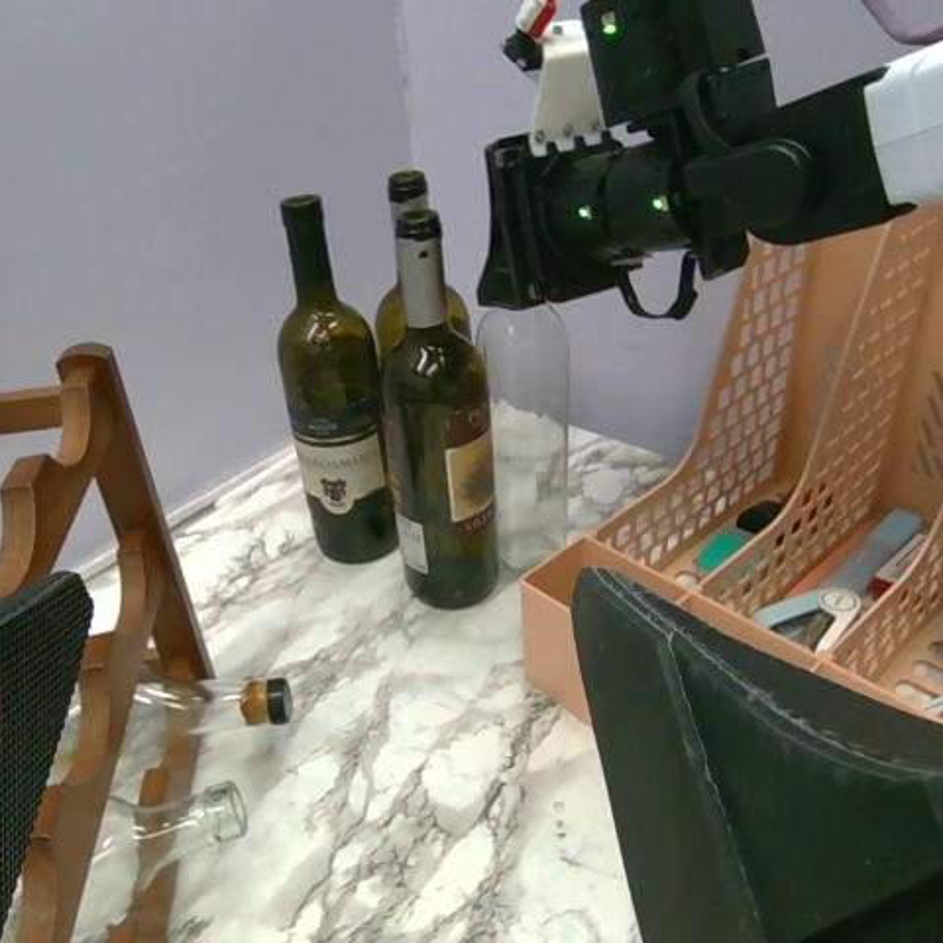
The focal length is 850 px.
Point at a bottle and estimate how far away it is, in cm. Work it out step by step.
Position in the image: (439, 446)
Edges: (385, 412), (489, 405)
Apparent size = sqrt((489 - 385)^2 + (412 - 405)^2) = 104 px
Actual size ≈ 7.0 cm
Distance from the camera = focal length * actual size / apparent size = 850 * 7.0 / 104 = 57.2 cm
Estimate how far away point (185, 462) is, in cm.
81.4
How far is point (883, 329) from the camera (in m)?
0.554
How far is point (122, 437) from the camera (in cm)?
48.9
